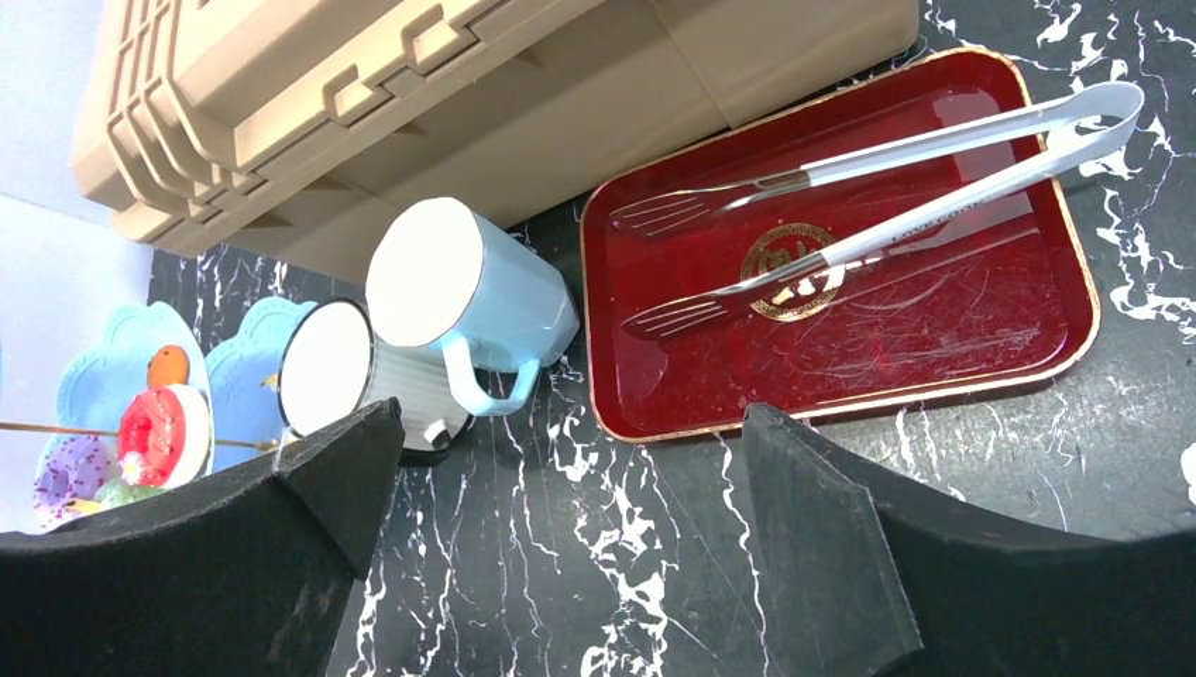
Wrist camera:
Query: Relative to the red tray at [965, 316], tell me if the mug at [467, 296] is right or left in the image.
Result: left
Query: Does the mug have a width smaller than 4 centimetres? Return a boolean.
Result: False
